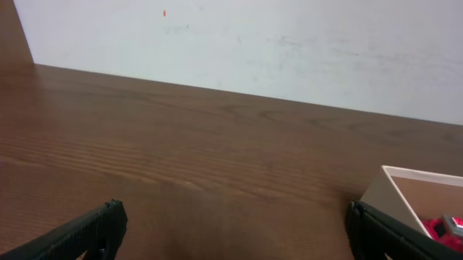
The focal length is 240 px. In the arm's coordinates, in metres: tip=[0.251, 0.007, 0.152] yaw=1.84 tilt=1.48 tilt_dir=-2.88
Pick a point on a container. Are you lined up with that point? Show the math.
Container: at (394, 189)
Spot straight below the gripper: below the picture
Gap right in the picture: about 0.160 m
Gap up in the picture: about 0.093 m
Picture right, in the arm's axes = (cos(yaw), sin(yaw)) = (cos(1.84), sin(1.84)) = (-0.266, 0.964)
Picture up, in the arm's axes = (-sin(yaw), cos(yaw)) = (-0.964, -0.266)
Move = gap right * picture right + gap up * picture up = 0.160 * (-0.266, 0.964) + 0.093 * (-0.964, -0.266) = (-0.132, 0.130) m
New position = tip + move = (0.251, 0.007) + (-0.132, 0.130) = (0.119, 0.137) m
Distance to move = sqrt((-0.132)^2 + 0.130^2) = 0.185 m
Lined up (within 0.02 m)? 0.185 >= 0.02, so no
